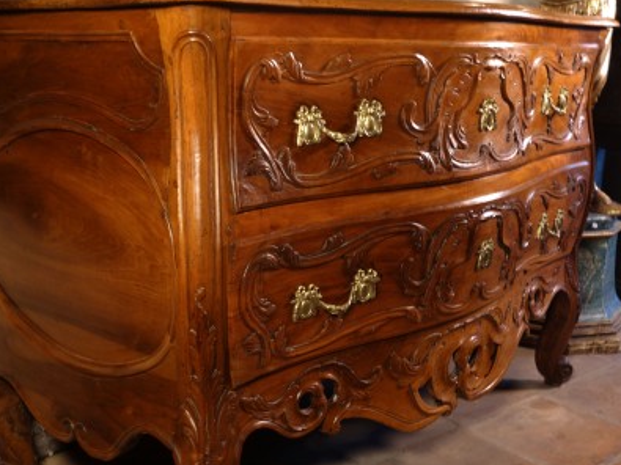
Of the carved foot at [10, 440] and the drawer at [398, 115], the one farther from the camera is the carved foot.
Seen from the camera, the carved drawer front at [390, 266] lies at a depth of 259 centimetres.
